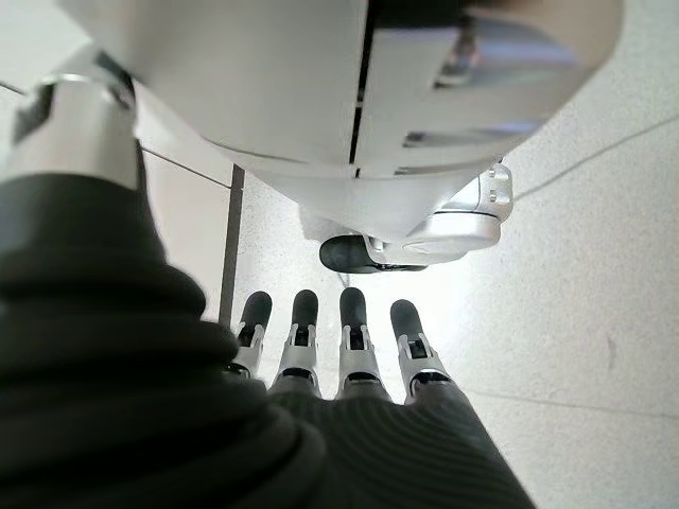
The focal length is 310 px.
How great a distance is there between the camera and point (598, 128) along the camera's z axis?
453mm

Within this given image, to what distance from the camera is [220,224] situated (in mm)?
488

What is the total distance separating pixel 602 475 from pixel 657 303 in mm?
255

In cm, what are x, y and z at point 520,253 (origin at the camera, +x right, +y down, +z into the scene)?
(30.9, -0.5, 46.1)

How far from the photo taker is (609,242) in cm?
44.1

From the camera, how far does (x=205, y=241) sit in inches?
17.77

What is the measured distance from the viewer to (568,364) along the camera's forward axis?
1.446 ft

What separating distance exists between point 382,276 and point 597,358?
0.320 meters

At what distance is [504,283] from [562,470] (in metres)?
0.274

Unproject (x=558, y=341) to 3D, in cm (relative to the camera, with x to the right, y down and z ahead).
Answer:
(35.5, 12.2, 44.5)

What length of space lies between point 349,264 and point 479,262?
19.5 centimetres

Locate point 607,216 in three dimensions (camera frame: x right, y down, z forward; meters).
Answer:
(0.426, -0.058, 0.442)

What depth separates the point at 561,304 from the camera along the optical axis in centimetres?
44.8

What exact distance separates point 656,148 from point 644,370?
31.7 cm

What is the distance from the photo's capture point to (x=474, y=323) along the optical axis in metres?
0.464

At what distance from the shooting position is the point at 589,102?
0.461 metres

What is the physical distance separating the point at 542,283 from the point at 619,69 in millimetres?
354

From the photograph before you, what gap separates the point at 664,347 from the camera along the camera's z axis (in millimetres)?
421
